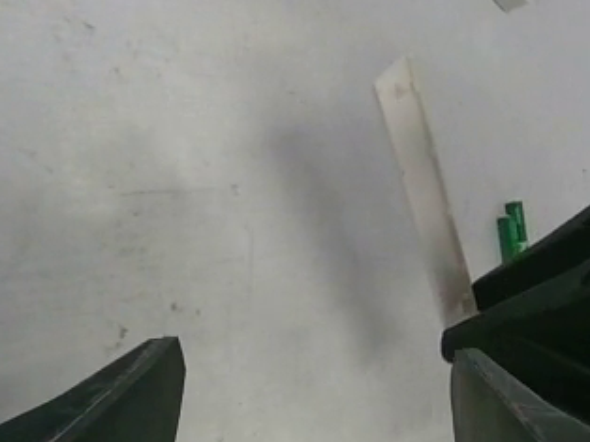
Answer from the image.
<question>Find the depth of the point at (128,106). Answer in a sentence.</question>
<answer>From where the picture was taken, the point at (128,106) is about 27cm away.</answer>
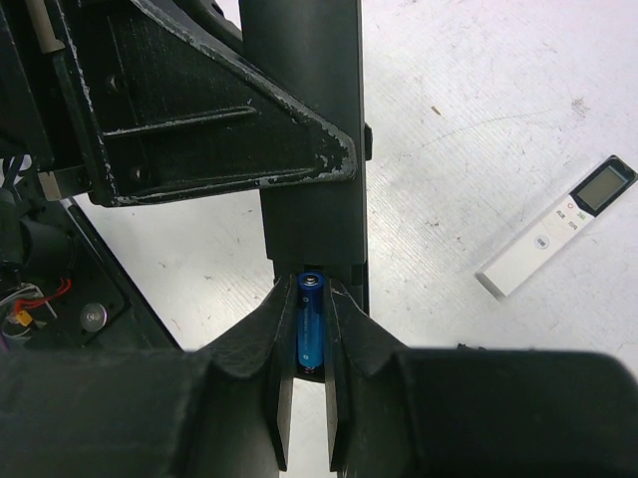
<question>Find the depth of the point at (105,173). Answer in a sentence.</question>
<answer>From where the picture was taken, the point at (105,173) is about 13cm away.</answer>
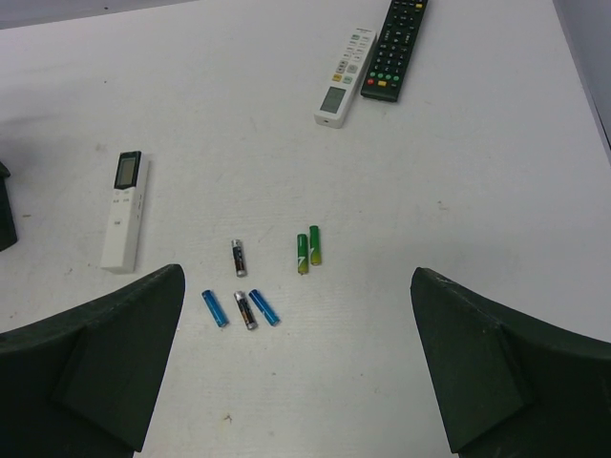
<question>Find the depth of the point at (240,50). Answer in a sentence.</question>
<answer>From where the picture was taken, the point at (240,50) is about 54cm away.</answer>
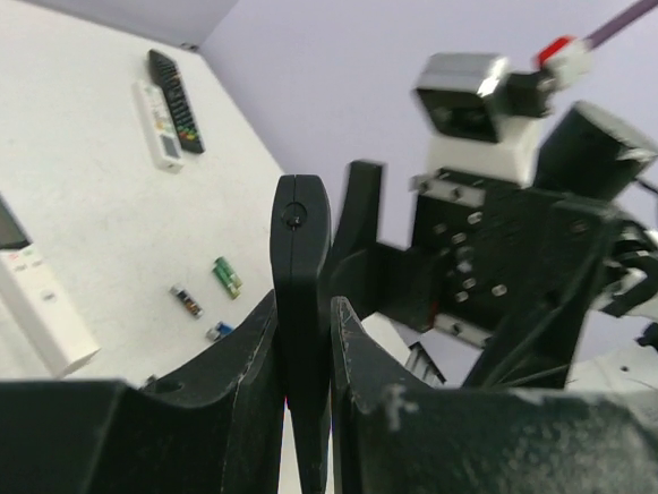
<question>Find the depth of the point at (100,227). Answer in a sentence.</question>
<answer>From where the picture was taken, the point at (100,227) is about 44cm away.</answer>
